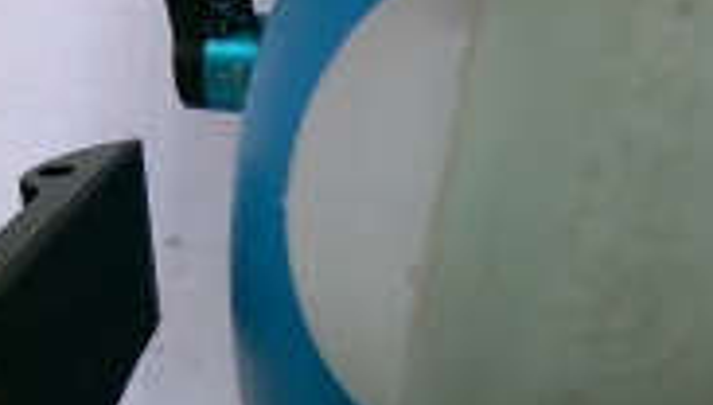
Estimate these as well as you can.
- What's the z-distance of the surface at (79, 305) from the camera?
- Depth: 0.090 metres.
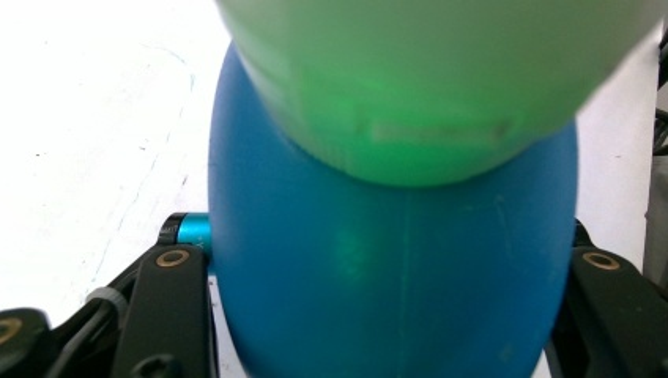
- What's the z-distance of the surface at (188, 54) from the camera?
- Depth: 0.250 metres.
